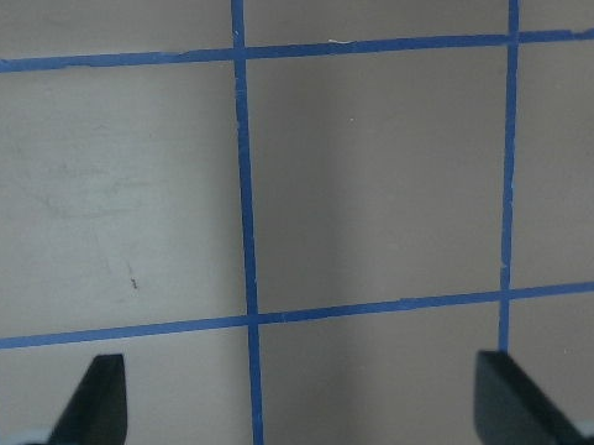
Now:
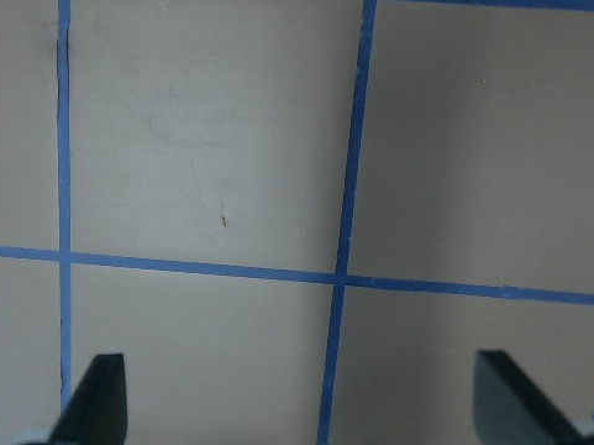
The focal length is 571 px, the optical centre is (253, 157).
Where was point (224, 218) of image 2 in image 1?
[134, 280]
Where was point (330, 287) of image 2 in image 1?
[245, 328]
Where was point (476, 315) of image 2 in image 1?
[380, 331]
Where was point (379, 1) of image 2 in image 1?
[248, 61]
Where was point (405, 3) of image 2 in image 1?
[271, 60]
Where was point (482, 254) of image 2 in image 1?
[376, 274]
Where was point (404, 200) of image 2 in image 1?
[299, 237]
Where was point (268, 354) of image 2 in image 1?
[196, 403]
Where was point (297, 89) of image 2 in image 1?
[185, 150]
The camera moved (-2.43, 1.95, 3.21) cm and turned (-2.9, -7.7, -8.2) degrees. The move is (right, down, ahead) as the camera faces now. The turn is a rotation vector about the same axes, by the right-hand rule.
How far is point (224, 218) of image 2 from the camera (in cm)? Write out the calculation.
Match in image 1: (134, 280)
Lens distortion: small
Without the rotation = (134, 280) rotated by (2.9, 7.7, 8.2) degrees = (199, 236)
Disparity in x = 199 − 224 = -25 px
Pixels from centre = 199 − 253 = -54 px
Depth = (focal length × move right − pixels from centre × move ahead) / disparity = (571 × (-2.43) − (-54) × 3.21) / (-25) = (-1387.53 − (-173.34)) / (-25) = -1214.19 / (-25) = 48.6 cm
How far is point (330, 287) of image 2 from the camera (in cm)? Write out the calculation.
Match in image 1: (245, 328)
Lens distortion: small
Without the rotation = (245, 328) rotated by (2.9, 7.7, 8.2) degrees = (299, 300)
Disparity in x = 299 − 330 = -31 px
Pixels from centre = 299 − 253 = 46 px
Depth = (focal length × move right − pixels from centre × move ahead) / disparity = (571 × (-2.43) − 46 × 3.21) / (-31) = (-1387.53 − 147.66) / (-31) = -1535.19 / (-31) = 49.5 cm
